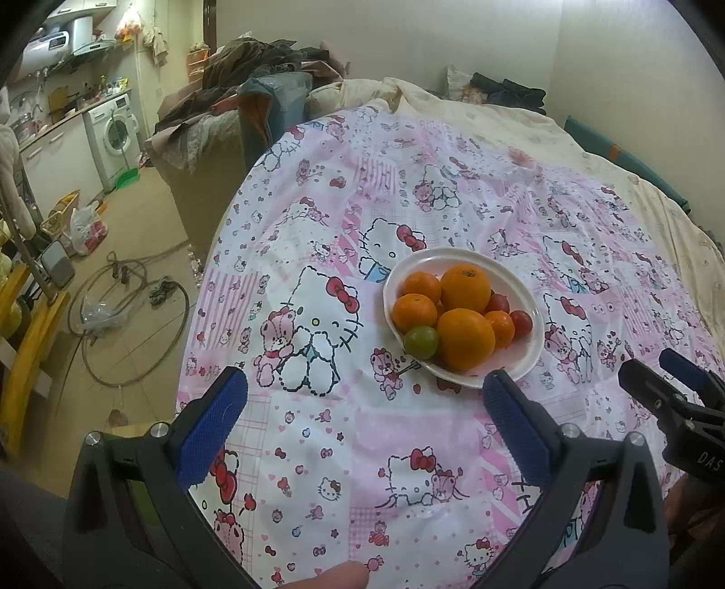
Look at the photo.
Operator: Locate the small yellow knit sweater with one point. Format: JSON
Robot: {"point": null}
Operator: Which is further off, pixel x=173, y=298 or the green fruit? Format: JSON
Robot: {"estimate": "pixel x=173, y=298"}
Operator: I need to know which of pixel x=316, y=366 and pixel x=478, y=72 is farther from the camera. Format: JSON
Robot: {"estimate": "pixel x=478, y=72"}
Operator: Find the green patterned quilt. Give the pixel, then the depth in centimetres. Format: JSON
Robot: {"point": null, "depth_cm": null}
Operator: Can you see a white plate? Format: JSON
Robot: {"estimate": true}
Operator: Which is the closer of the two, pixel x=186, y=271 or pixel x=372, y=523? Format: JSON
Robot: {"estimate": "pixel x=372, y=523"}
